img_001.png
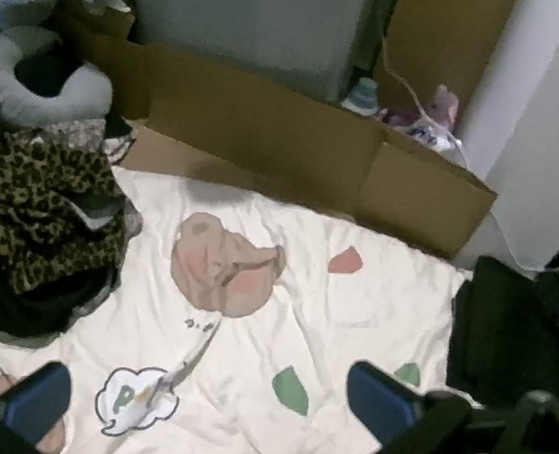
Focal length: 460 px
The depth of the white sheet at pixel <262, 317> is sixty-nine centimetres.
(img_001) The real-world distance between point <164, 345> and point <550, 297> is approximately seventy-five centimetres.
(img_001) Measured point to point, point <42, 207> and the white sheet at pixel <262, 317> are thirty-six centimetres apart.
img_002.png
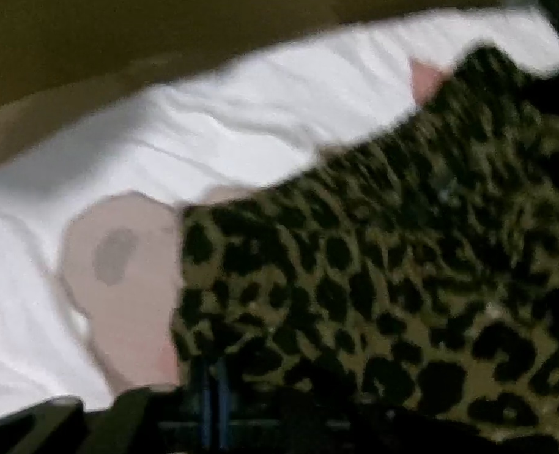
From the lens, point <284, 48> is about thirty-two centimetres away.
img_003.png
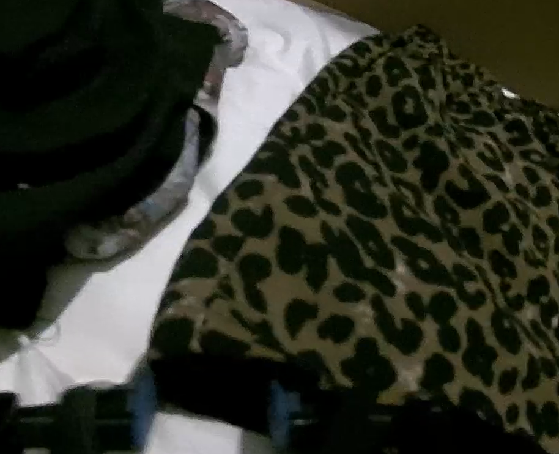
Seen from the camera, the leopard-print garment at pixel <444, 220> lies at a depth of twenty-six centimetres.
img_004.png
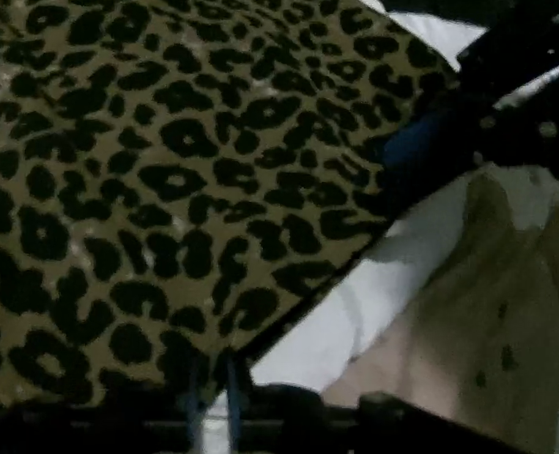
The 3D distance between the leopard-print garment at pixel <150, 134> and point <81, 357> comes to twelve centimetres.
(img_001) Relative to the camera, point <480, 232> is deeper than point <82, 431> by thirty-three centimetres.
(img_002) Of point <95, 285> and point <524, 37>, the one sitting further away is point <524, 37>.
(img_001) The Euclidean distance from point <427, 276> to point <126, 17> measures seventy-five centimetres.
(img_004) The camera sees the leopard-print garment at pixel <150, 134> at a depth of twenty-three centimetres.
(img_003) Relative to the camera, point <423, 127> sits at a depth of twenty-nine centimetres.
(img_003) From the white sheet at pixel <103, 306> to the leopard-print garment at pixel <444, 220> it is nineteen centimetres.
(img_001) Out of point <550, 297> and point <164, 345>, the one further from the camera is point <550, 297>.
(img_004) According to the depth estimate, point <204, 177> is twenty-three centimetres from the camera.
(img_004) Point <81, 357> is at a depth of seventeen centimetres.
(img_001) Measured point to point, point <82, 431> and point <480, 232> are seventy-six centimetres apart.
